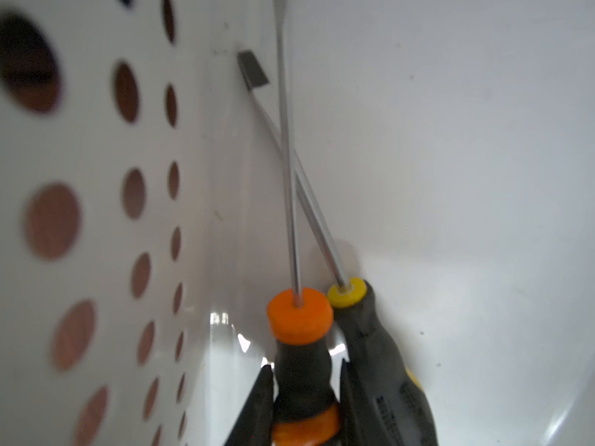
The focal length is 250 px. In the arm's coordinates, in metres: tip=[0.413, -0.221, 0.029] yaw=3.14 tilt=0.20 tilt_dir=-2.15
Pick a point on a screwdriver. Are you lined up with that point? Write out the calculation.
Screwdriver: at (305, 409)
Going straight down, the gripper lands at: (307, 372)
Error right in the image ~ -0.003 m
Error up in the image ~ 0.007 m (measured parallel to the ground, though from here the point appears below the landing spot)
Image right, in the arm's axes = (cos(yaw), sin(yaw)) = (cos(3.14), sin(3.14)) = (-1.000, 0.002)
Image up, in the arm's axes = (-sin(yaw), cos(yaw)) = (-0.002, -1.000)
Move = error right * image right + error up * image up = -0.003 * (-1.000, 0.002) + 0.007 * (-0.002, -1.000) = (0.003, -0.007) m
New position = tip + move = (0.413, -0.221) + (0.003, -0.007) = (0.416, -0.228) m
Distance to move = sqrt(0.003**2 + (-0.007)**2) = 0.008 m
Lined up (within 0.02 m)? 0.008 < 0.02, so yes
